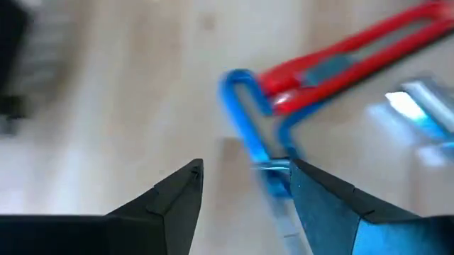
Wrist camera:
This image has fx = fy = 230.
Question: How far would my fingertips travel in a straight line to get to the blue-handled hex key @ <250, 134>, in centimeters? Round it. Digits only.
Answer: 6

